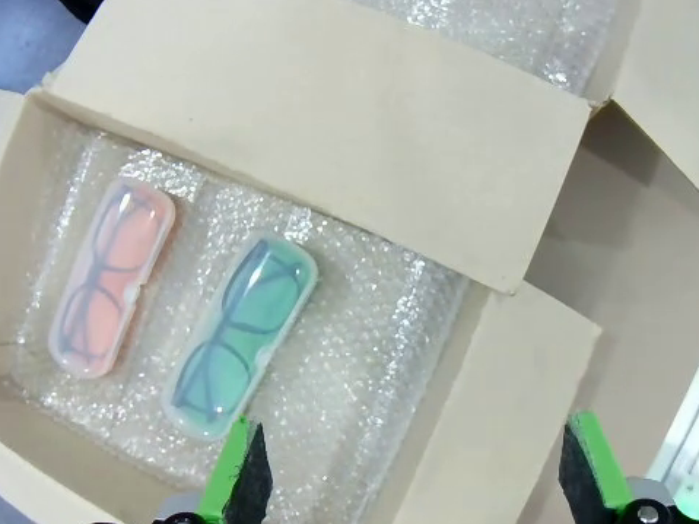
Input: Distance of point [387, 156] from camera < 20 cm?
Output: no
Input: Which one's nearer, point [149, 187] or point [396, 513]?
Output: Point [396, 513] is nearer.
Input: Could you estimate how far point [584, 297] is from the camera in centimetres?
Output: Close to 38.1 cm.
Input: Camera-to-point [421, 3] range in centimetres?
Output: 40.2 cm or so.
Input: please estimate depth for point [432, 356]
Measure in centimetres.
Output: It's roughly 38.8 cm from the lens.
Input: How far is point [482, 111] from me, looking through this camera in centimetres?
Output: Looks like 30.4 cm.
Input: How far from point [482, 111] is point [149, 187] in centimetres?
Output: Close to 27.0 cm.
